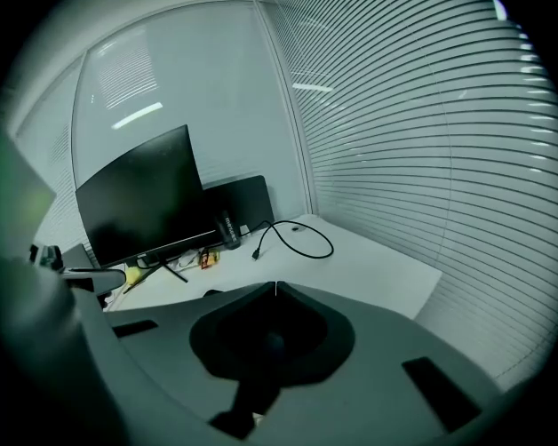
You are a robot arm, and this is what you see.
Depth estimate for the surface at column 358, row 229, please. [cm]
44.3 cm
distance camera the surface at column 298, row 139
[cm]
57.1 cm
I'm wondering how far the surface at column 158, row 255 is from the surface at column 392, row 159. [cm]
81.9 cm
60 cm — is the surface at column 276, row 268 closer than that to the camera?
yep
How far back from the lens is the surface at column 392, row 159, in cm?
25.4 cm
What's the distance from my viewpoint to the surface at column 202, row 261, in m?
0.408 m
